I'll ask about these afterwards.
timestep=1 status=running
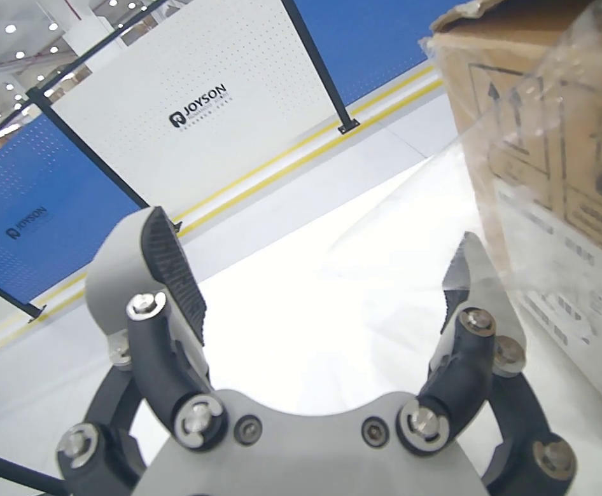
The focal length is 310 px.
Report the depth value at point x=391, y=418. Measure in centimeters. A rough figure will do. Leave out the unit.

6

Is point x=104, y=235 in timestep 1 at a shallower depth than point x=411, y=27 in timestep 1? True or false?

False

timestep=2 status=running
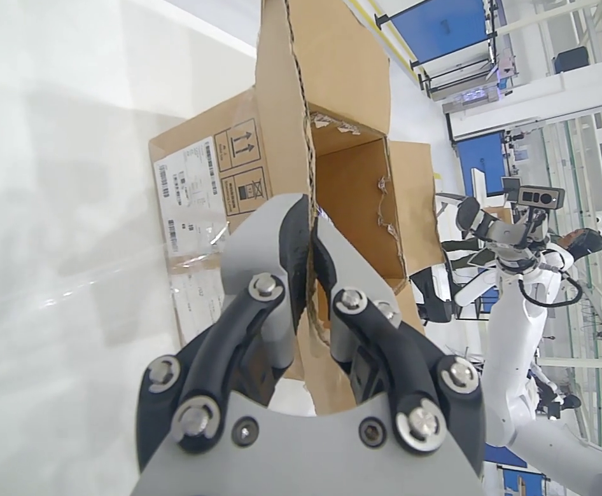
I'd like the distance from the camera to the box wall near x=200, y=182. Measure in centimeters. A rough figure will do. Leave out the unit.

27

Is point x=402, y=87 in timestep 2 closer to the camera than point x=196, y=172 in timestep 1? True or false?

False

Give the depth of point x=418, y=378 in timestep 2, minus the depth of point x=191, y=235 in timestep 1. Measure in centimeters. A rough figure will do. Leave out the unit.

-201

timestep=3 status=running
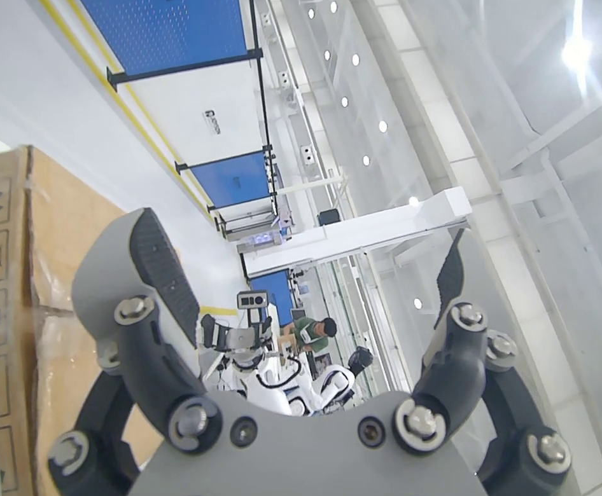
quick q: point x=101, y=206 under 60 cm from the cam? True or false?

True

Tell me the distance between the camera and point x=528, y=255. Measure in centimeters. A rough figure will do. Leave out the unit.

645

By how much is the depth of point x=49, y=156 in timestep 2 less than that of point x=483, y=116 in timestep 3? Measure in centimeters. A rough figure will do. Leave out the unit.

639

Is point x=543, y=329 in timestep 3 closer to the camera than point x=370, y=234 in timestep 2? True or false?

False

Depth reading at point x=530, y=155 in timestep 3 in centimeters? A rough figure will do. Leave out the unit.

591

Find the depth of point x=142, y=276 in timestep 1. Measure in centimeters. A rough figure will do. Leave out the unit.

9

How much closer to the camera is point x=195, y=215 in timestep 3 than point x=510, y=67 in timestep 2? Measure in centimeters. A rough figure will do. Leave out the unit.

97

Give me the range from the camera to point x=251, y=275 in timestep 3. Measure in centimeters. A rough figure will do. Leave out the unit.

707

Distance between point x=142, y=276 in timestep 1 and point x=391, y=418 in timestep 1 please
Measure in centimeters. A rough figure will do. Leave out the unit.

7

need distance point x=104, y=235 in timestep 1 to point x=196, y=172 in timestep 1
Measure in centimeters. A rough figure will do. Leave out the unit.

81

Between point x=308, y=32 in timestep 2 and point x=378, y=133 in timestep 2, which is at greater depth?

point x=378, y=133 in timestep 2

